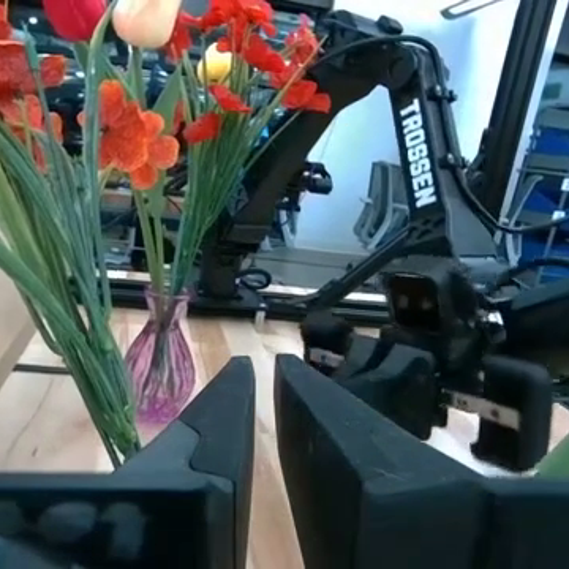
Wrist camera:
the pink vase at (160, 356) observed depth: 41.7 cm
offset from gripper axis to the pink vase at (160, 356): Left: 6.1 cm; down: 13.8 cm
